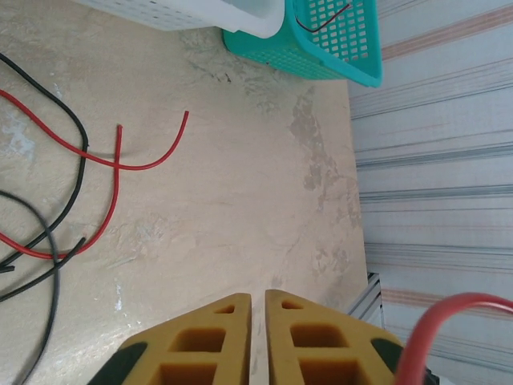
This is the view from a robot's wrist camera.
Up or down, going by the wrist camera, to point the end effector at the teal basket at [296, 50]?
up
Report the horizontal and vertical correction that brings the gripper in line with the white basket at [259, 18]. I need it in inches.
right by 0.1 inches, up by 3.4 inches
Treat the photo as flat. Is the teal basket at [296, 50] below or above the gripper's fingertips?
above
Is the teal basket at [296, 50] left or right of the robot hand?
right
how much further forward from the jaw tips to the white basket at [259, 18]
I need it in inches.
7.5 inches
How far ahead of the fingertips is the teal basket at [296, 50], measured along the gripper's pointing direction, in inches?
9.5 inches
